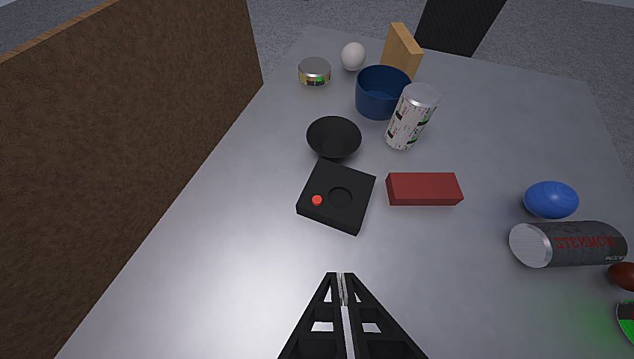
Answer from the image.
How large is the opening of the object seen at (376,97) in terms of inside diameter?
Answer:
11.7 cm.
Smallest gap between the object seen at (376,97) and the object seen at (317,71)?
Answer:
8.4 cm.
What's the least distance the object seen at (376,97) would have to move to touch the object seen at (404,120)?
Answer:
2.1 cm.
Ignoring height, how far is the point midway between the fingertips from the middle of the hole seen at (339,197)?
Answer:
15.5 cm.
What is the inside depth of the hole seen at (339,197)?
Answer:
1.0 cm.
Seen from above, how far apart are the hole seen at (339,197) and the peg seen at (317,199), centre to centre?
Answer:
4.0 cm.
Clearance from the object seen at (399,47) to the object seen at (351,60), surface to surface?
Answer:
5.2 cm.
